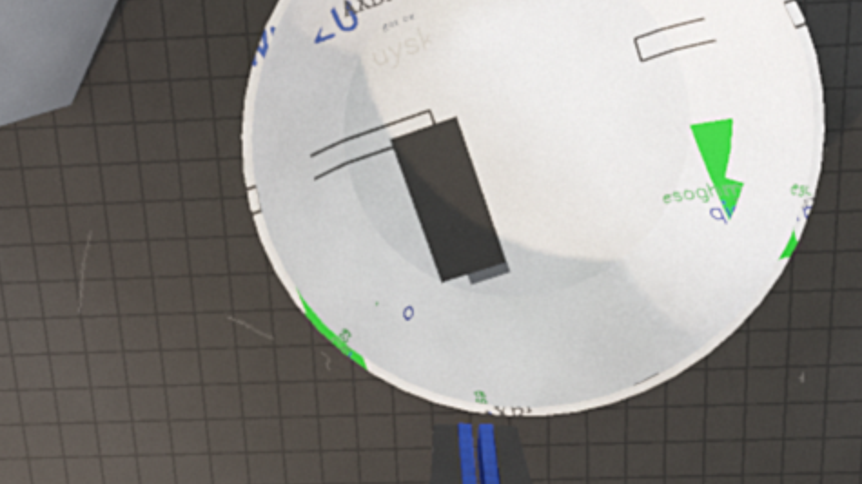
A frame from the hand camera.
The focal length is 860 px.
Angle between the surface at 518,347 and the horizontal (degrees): 49
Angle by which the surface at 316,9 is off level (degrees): 56
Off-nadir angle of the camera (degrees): 16
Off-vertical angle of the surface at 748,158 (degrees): 39
